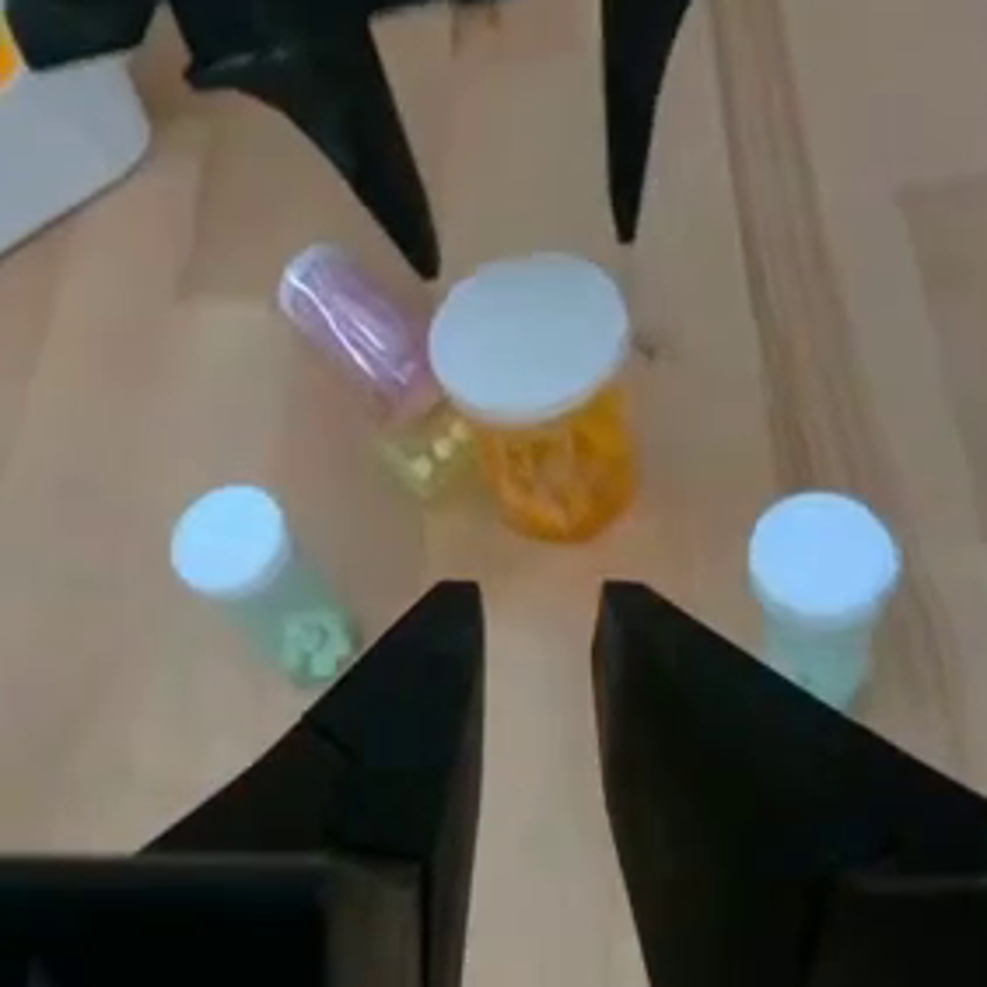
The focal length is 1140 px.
A straight line from the white cap at pixel x=533, y=323 to the pale teal bottle at pixel x=236, y=561 would be 3.3 inches long.
The white cap at pixel x=533, y=323 appears at a camera distance of 10.1 inches.
A grasp on the white cap at pixel x=533, y=323 requires a jaw opening of about 1.8 inches.
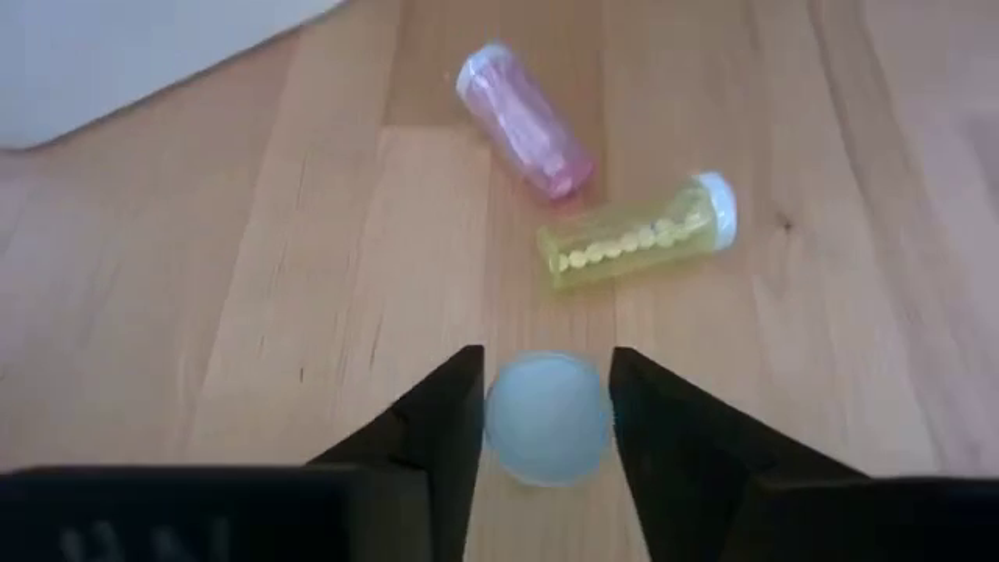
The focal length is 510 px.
A straight line from the yellow-green bottle at pixel x=601, y=244 to the purple bottle at pixel x=501, y=94 would be 2.8 inches long.
The purple bottle at pixel x=501, y=94 appears at a camera distance of 7.6 inches.
A grasp on the purple bottle at pixel x=501, y=94 requires a jaw opening of about 1.0 inches.
